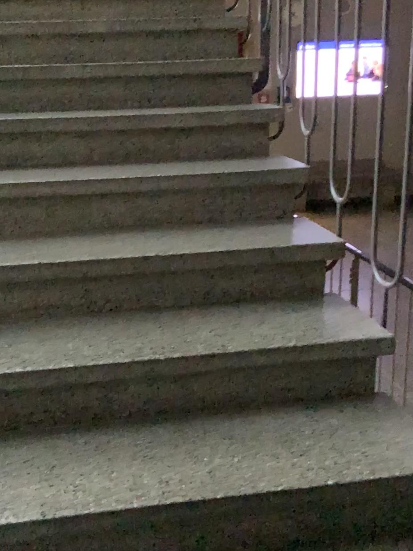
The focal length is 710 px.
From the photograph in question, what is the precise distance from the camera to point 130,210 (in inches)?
80.8

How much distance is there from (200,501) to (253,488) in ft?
0.34

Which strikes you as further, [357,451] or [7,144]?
[7,144]

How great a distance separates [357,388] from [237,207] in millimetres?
678

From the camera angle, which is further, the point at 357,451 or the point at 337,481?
the point at 357,451

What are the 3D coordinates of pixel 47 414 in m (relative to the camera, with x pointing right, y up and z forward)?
(-0.35, -0.31, 1.55)

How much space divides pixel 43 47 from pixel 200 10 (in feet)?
2.18

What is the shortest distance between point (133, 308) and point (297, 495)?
670mm

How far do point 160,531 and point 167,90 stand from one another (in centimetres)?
175

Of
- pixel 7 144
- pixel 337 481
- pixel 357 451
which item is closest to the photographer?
pixel 337 481

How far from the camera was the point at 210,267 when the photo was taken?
6.09 feet

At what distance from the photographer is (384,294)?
351 cm

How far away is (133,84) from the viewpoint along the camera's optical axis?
2.62 meters

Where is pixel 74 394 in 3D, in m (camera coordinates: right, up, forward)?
(-0.29, -0.26, 1.55)

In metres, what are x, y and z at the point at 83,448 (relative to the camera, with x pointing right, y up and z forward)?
(-0.26, -0.36, 1.48)

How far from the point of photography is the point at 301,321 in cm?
176

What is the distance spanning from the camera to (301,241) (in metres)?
1.95

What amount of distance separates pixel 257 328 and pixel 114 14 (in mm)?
1713

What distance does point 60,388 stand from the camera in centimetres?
153

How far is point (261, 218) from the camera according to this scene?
213 cm

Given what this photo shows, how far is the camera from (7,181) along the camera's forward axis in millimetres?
2070

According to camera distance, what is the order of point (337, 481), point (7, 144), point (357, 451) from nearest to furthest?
point (337, 481) → point (357, 451) → point (7, 144)
